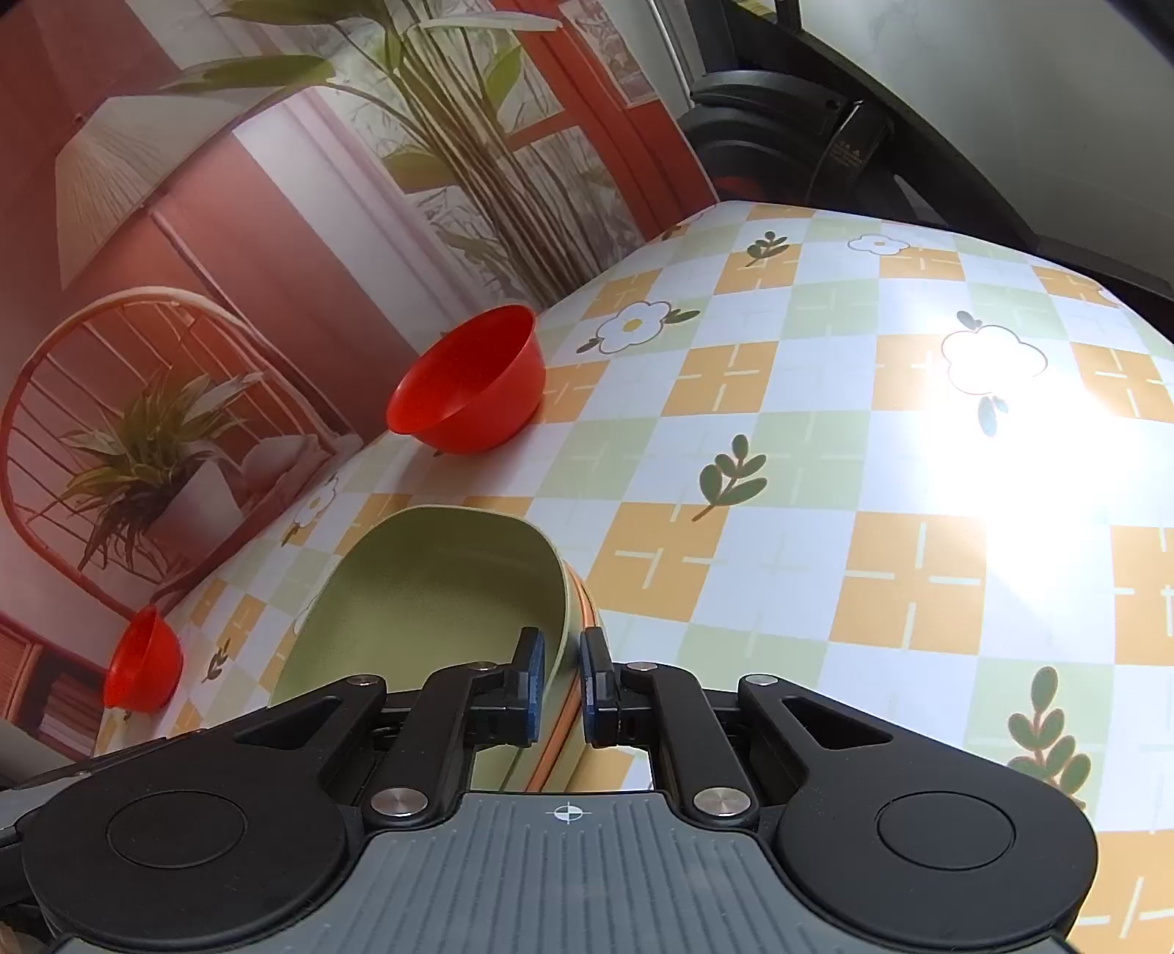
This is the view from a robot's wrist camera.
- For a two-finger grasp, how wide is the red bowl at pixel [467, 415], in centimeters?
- about 9.2 cm
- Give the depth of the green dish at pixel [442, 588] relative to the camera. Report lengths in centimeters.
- about 21.2 cm
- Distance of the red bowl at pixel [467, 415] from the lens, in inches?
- about 12.0 in
